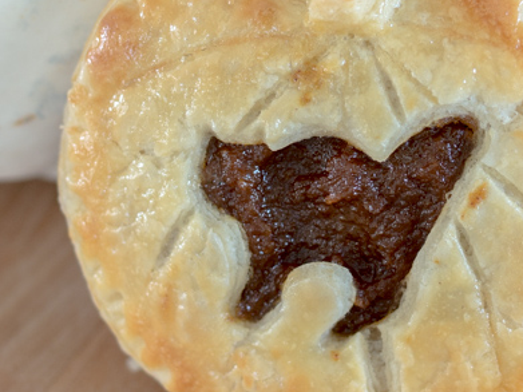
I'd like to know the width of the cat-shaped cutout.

The cat-shaped cutout: about 4 centimeters.

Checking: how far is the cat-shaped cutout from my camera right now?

About 29 centimeters.

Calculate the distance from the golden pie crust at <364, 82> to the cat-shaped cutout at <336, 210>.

Approximately 2 centimeters.

